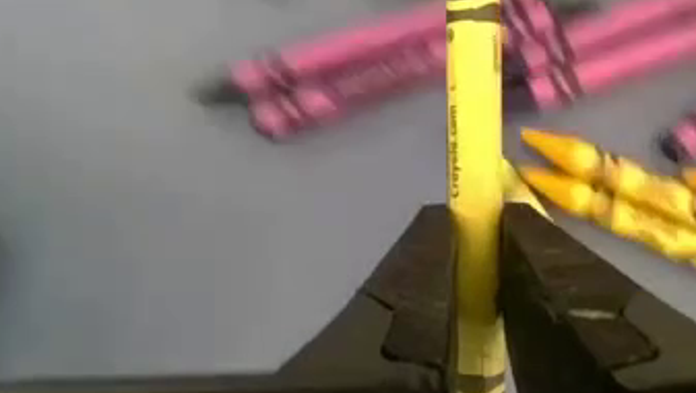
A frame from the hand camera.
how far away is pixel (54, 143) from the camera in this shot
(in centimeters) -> Approx. 18.2 centimeters.
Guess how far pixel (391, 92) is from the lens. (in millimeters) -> Approx. 171 millimeters.
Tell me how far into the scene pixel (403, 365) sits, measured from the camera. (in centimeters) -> Approx. 6.2 centimeters.
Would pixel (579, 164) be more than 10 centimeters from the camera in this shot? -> Yes.
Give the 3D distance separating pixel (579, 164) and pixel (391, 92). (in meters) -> Approx. 0.051 meters.
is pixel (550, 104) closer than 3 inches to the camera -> No.
